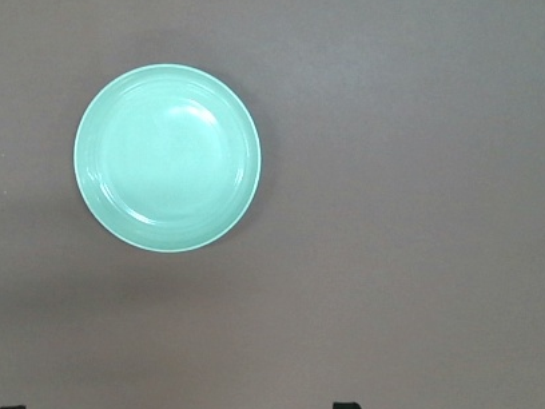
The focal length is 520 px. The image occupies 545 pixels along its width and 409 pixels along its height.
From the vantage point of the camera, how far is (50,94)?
1.781ft

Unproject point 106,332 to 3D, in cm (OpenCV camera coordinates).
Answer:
(-19.7, 15.1, 59.0)

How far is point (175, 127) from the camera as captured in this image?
55.7 cm

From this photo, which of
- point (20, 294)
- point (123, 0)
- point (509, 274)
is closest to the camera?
point (123, 0)

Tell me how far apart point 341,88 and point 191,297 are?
28.6 cm

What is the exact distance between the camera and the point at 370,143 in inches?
22.91

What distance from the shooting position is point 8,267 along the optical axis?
56.8 cm

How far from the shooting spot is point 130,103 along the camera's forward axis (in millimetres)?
548

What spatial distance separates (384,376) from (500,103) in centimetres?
33.4

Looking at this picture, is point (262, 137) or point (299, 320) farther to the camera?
point (299, 320)

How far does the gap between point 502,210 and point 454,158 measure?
8.2 centimetres

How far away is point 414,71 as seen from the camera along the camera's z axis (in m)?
0.574

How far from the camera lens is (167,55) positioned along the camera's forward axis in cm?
54.8

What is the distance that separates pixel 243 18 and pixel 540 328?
0.490 meters

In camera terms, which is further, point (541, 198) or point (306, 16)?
point (541, 198)

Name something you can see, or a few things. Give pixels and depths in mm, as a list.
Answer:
- mint green plate (167, 158): 561 mm

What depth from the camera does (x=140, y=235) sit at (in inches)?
22.03

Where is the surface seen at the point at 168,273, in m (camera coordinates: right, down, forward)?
(-0.120, 0.079, 0.585)
